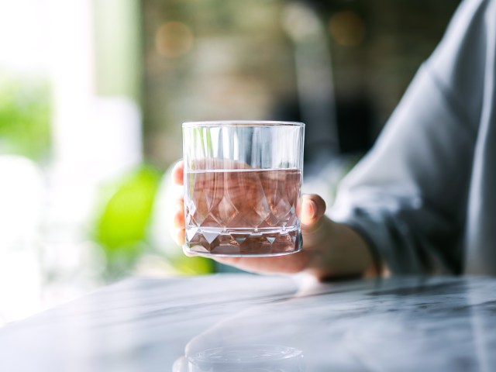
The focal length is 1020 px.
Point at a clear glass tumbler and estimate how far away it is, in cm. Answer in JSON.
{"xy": [243, 187], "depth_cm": 68.5}
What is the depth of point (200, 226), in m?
0.702
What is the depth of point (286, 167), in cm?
69.7
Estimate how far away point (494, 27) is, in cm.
99.4
